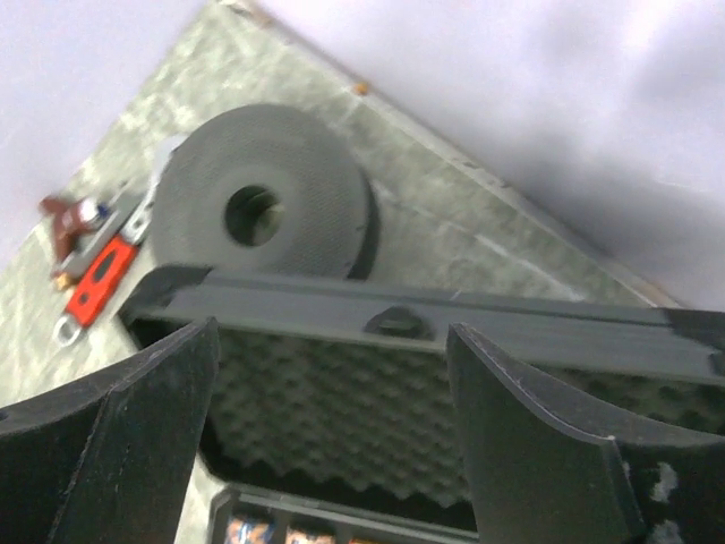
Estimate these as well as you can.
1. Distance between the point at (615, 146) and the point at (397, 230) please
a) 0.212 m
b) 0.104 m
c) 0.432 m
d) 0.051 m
a
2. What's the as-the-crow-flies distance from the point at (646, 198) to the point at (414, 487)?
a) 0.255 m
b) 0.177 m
a
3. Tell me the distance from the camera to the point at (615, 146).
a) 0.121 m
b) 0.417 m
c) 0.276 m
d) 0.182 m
c
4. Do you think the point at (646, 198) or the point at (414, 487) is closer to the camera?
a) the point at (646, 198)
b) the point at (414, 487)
a
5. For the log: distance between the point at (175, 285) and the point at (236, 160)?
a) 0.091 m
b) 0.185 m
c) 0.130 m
b
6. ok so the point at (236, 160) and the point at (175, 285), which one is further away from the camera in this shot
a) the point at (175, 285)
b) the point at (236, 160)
b
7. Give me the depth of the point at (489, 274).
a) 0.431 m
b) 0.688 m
a
